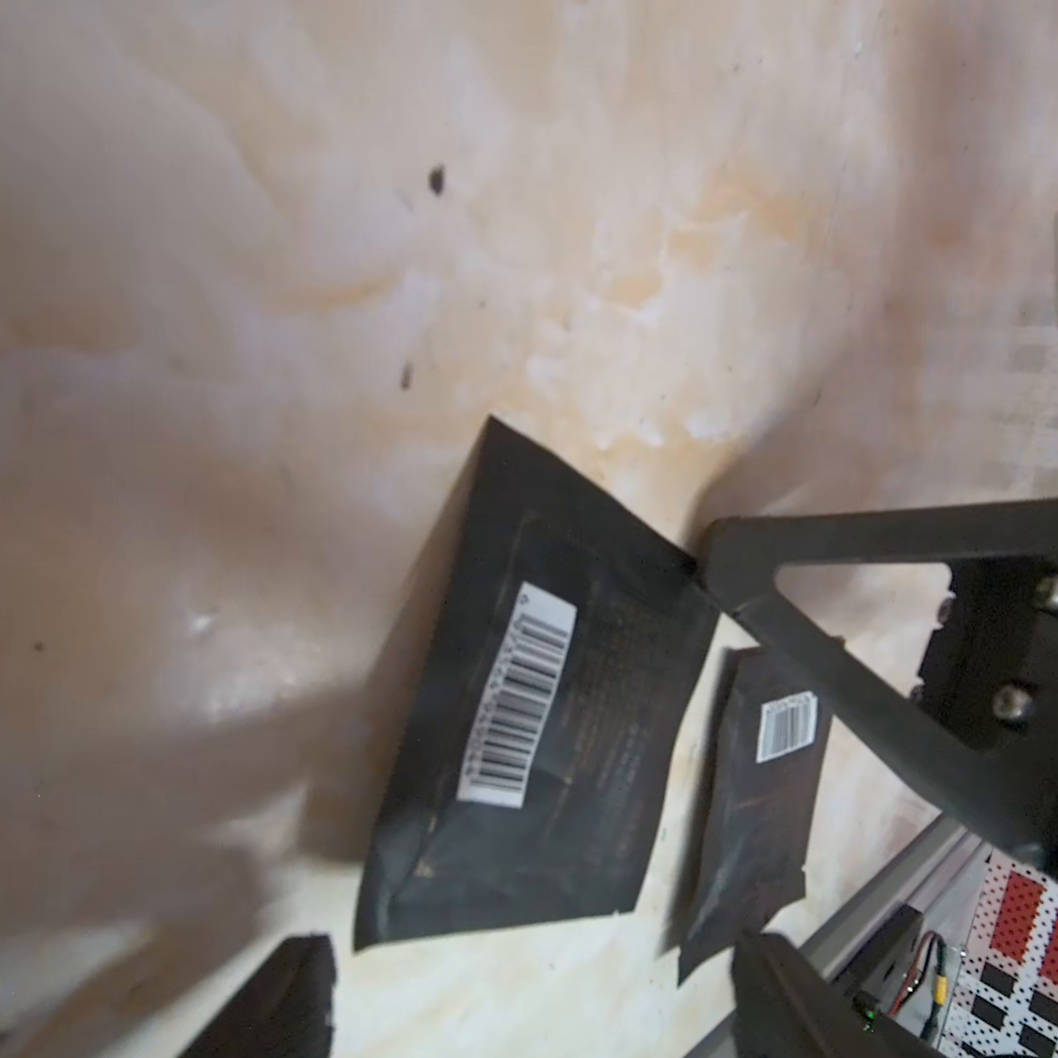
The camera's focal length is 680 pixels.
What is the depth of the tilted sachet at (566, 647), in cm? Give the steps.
True size ≈ 8.5 cm
Opposite edges: (489, 931), (608, 493)
Apparent size = √((608 - 489)² + (931 - 493)²) = 454 px
Depth = focal length × true size / apparent size = 680 × 8.5 / 454 = 12.7 cm
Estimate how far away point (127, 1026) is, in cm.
9.2
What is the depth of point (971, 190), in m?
0.212
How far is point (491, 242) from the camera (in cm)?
10.1
